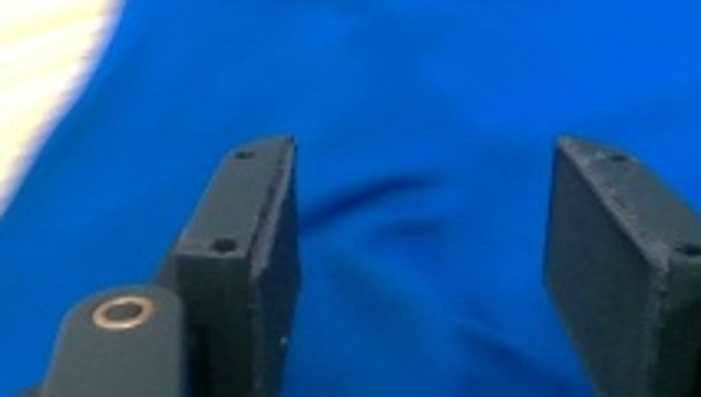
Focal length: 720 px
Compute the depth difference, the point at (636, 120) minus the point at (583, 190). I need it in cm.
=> ~5.2 centimeters.
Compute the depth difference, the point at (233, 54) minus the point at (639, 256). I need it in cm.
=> ~7.6 centimeters.
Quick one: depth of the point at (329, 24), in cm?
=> ~15.0 centimeters.
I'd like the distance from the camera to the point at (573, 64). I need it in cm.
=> ~14.5 centimeters.
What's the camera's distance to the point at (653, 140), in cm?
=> ~13.9 centimeters.
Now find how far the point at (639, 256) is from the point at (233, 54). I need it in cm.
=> ~10.0 centimeters.
